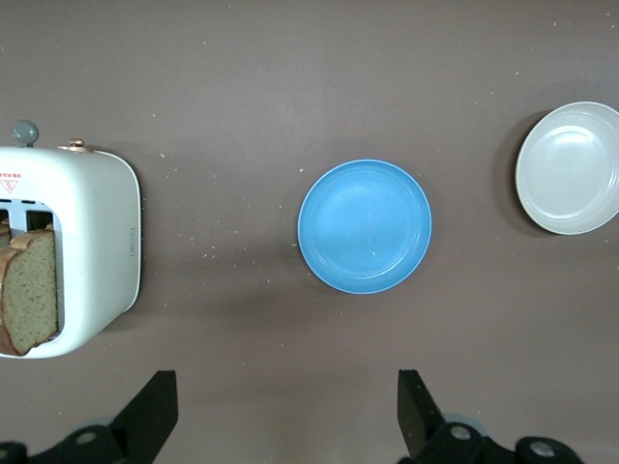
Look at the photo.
**Question:** Trimming the image upward from its lower edge, which of the bread slice @ (x=29, y=304) or the white toaster @ (x=80, y=188) is the first to be trimmed off?
**Answer:** the bread slice

**Question:** Treated as a south-up map, would the white toaster @ (x=80, y=188) lie to the south of the bread slice @ (x=29, y=304)?
**Answer:** yes

